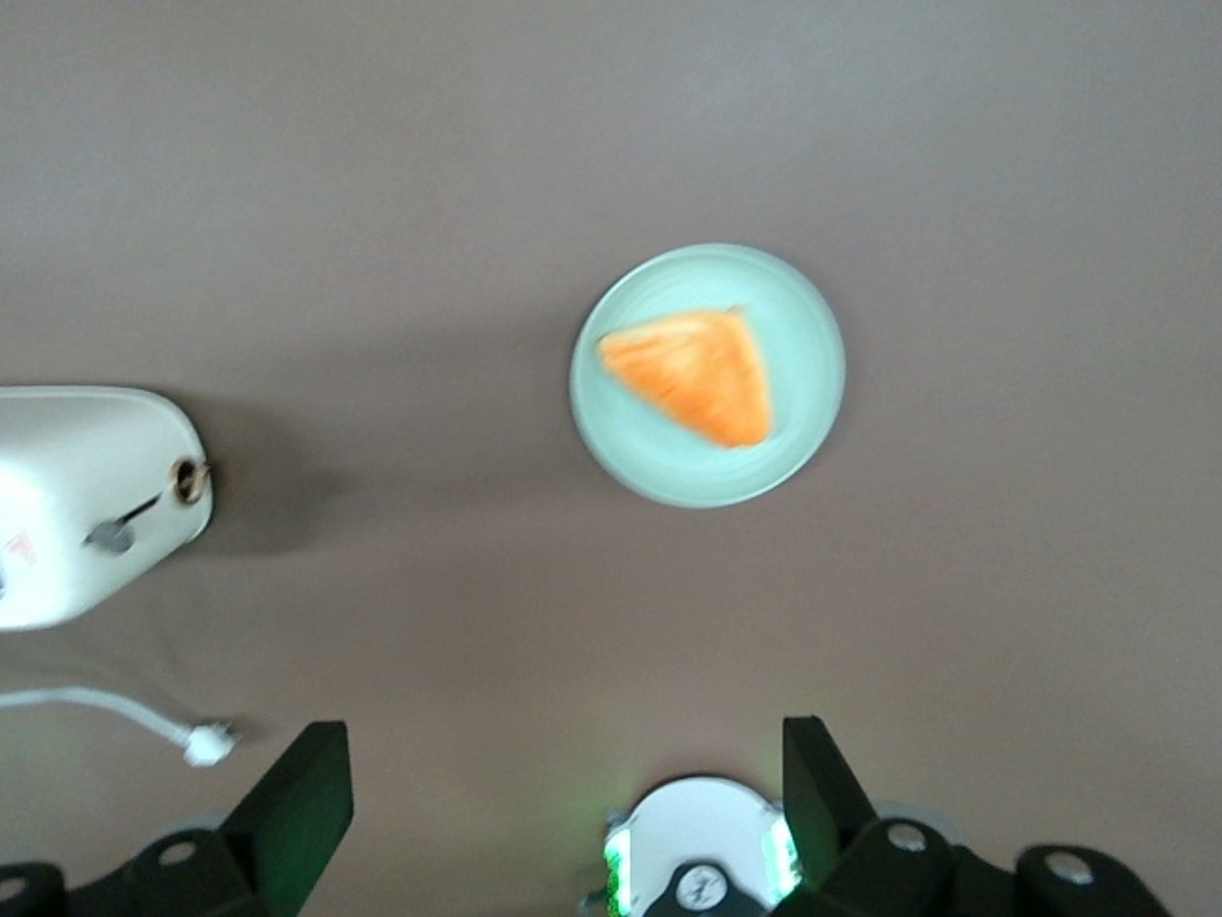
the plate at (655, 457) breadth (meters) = 0.208
